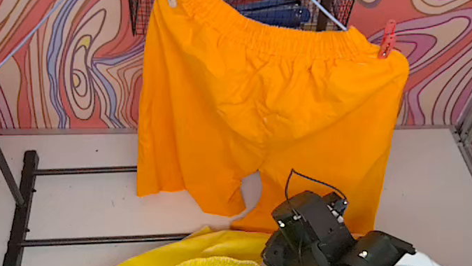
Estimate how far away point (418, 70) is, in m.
1.139
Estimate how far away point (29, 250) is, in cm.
102.0
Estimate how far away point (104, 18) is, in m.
1.037
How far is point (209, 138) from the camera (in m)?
0.994
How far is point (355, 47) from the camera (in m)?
0.683
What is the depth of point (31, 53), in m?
1.101
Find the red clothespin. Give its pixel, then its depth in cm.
(392, 33), 105.1 cm
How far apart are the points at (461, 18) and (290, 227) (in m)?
0.701
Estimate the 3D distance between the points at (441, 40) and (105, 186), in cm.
78.1
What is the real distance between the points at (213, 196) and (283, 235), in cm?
42.8
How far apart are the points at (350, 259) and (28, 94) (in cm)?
86.6
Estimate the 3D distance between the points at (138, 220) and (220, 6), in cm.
49.4
